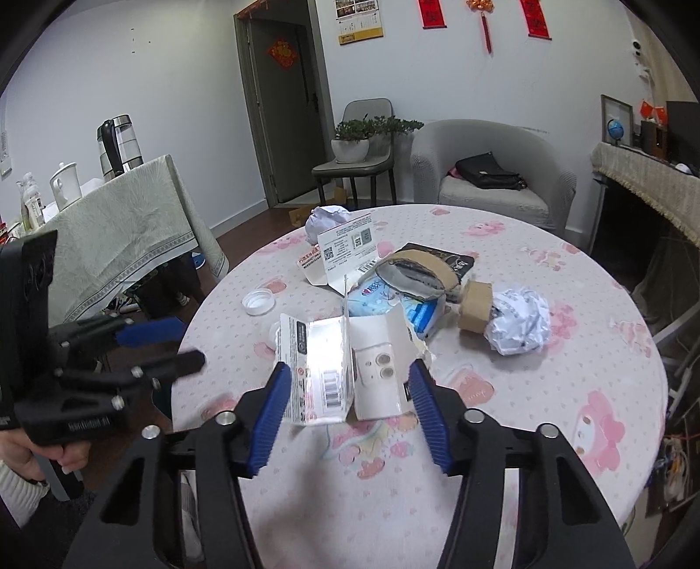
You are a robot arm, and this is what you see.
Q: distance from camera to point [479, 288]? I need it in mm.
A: 173 mm
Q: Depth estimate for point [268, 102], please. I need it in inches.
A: 76.4 in
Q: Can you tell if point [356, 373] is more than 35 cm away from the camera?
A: Nope
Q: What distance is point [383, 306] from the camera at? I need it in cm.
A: 20.1 cm
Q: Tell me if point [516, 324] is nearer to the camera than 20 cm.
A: Yep
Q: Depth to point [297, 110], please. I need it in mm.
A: 2230 mm
